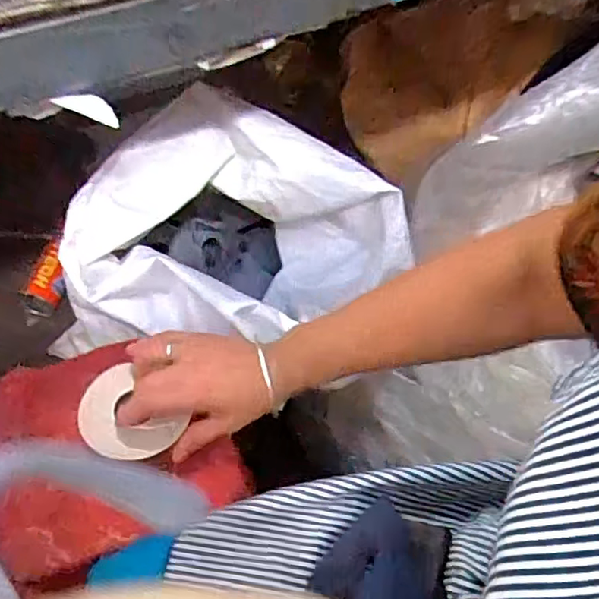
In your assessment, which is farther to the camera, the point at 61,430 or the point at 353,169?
the point at 353,169

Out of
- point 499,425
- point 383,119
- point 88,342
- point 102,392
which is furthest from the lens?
point 383,119

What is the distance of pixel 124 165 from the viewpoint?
23.63 inches

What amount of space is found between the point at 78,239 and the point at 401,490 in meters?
0.372

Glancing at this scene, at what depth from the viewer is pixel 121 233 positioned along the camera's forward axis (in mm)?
577

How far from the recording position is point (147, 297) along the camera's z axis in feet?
1.971

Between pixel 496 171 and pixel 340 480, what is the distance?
43.5 cm

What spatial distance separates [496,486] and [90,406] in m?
0.337

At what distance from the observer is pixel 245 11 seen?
1.445 feet

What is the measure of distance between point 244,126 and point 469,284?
32.9 cm

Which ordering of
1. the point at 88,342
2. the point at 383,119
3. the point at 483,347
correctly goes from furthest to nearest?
the point at 383,119, the point at 88,342, the point at 483,347

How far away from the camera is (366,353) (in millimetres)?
467

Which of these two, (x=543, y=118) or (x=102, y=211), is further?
(x=543, y=118)

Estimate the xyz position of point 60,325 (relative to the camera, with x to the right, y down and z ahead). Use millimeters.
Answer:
(-443, 48, 1075)

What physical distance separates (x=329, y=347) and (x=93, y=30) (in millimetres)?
270

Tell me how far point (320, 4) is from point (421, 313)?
0.778 ft

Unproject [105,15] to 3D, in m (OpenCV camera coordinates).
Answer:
(-0.123, -0.178, 0.389)

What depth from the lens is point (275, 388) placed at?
18.79 inches

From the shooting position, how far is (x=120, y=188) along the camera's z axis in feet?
1.940

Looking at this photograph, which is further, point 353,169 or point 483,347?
point 353,169

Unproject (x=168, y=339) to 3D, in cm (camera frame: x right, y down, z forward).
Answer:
(-11.2, 3.5, 50.0)

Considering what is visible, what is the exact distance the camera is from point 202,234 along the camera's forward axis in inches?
31.94

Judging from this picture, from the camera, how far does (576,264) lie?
0.358 meters
